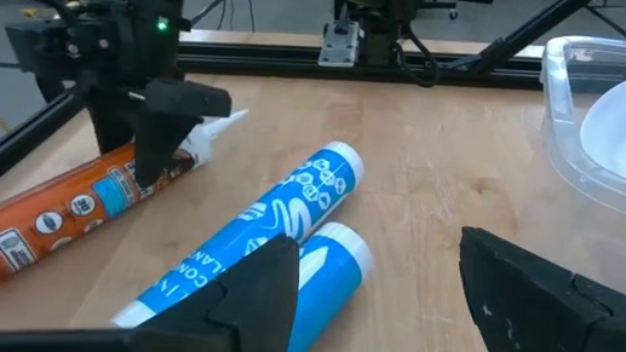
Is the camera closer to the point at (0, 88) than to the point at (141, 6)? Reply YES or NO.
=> NO
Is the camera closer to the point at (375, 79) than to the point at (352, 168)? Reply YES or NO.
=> NO
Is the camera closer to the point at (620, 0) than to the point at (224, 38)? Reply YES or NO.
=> NO
